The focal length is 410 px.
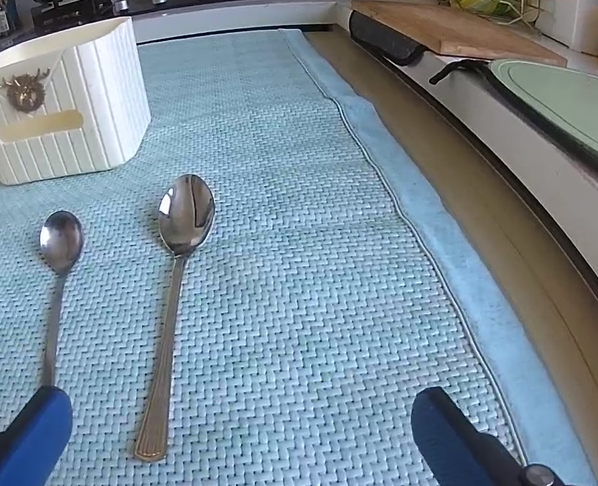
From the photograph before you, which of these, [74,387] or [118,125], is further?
[118,125]

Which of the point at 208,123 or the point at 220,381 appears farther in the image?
the point at 208,123

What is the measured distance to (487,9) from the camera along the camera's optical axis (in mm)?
696

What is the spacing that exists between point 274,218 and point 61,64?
220 mm

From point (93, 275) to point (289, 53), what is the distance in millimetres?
512

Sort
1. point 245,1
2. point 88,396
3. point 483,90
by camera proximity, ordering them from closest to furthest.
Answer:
point 88,396 < point 483,90 < point 245,1

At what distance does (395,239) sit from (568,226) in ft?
0.442

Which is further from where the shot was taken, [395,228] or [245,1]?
[245,1]

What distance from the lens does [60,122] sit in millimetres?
312

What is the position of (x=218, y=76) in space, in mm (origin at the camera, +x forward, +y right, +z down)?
(541, -108, -236)

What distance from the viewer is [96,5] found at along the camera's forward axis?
0.844 meters

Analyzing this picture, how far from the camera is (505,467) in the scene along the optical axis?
0.237 ft

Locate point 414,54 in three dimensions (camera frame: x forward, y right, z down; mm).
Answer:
(445, 144, -224)

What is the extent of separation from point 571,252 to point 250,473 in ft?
0.900

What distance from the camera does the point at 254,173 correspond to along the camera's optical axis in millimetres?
342

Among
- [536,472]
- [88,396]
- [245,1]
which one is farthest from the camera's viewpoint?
[245,1]

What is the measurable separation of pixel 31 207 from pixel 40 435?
0.295 m

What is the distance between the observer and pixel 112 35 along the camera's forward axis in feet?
0.980

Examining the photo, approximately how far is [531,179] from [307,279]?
202 millimetres

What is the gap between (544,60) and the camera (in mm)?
424

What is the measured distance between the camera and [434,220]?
29.6 cm

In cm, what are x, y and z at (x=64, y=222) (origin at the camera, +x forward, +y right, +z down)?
(25.7, -16.4, -1.7)

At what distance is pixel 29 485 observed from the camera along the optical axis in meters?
0.069
